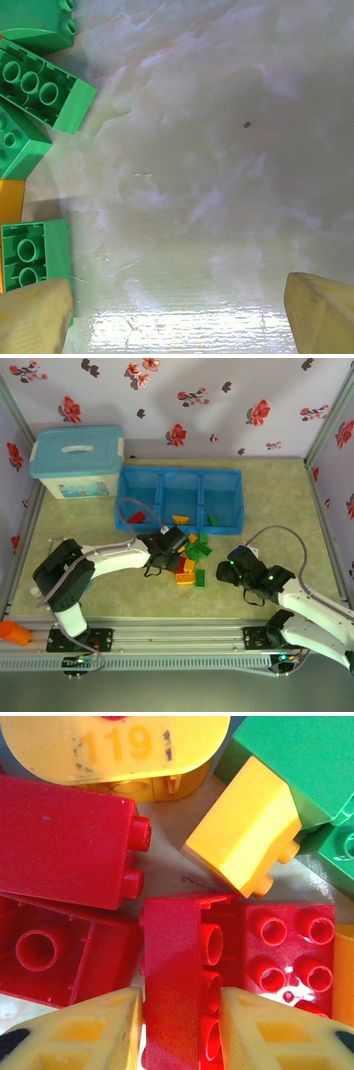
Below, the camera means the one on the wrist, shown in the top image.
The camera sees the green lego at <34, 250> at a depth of 157 millimeters.
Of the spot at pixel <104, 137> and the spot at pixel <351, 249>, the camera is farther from the spot at pixel <104, 137>.
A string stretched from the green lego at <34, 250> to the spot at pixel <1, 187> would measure 45 millimeters.
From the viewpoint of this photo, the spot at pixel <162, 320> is 157 millimeters away.
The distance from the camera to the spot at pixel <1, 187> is 169 millimeters.
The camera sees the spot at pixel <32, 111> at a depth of 163 millimeters.
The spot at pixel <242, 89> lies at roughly 151 millimeters from the camera.
